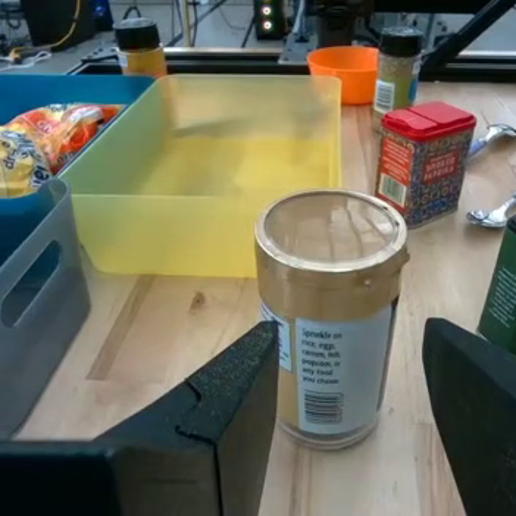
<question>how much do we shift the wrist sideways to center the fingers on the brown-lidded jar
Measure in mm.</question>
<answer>2 mm to the left</answer>
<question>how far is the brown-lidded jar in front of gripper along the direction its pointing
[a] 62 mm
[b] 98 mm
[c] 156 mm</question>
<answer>a</answer>
